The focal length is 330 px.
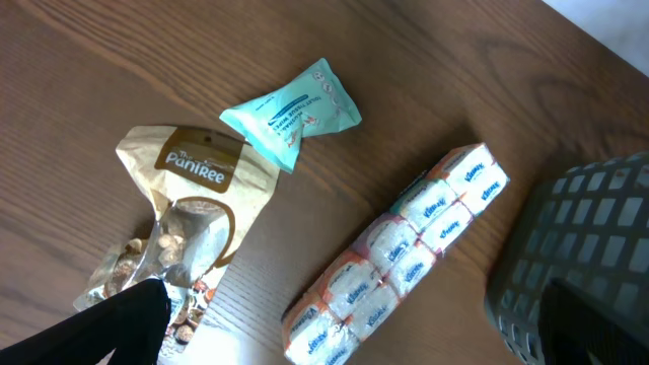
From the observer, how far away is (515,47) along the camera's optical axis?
16.32 inches

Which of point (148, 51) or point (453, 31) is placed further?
point (453, 31)

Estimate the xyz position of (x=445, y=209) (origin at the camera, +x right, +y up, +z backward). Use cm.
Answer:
(11.5, -2.5, -31.6)

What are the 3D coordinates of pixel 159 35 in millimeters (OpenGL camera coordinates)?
(-178, 157, -349)

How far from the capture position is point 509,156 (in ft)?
1.334

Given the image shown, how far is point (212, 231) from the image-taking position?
1.103ft

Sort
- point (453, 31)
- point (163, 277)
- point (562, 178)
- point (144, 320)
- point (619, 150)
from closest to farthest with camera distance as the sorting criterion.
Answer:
point (144, 320)
point (163, 277)
point (562, 178)
point (453, 31)
point (619, 150)

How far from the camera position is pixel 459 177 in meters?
0.315

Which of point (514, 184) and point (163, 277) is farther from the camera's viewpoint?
point (514, 184)

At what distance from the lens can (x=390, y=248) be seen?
31.0 cm

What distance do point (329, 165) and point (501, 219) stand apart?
22.3 centimetres

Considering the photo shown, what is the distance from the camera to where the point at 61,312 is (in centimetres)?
32.5

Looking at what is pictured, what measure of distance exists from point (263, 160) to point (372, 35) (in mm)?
195

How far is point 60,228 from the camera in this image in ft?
1.073

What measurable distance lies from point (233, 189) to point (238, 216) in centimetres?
3.2

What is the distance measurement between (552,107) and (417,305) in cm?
30.4

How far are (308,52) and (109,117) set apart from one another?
0.223 m

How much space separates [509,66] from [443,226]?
243mm

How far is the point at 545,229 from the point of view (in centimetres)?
34.8

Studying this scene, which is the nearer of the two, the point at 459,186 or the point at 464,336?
the point at 459,186

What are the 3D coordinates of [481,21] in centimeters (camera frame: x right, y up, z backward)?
(19.4, 20.2, -40.8)

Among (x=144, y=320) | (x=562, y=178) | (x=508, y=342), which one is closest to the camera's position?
(x=144, y=320)

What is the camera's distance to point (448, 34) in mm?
401
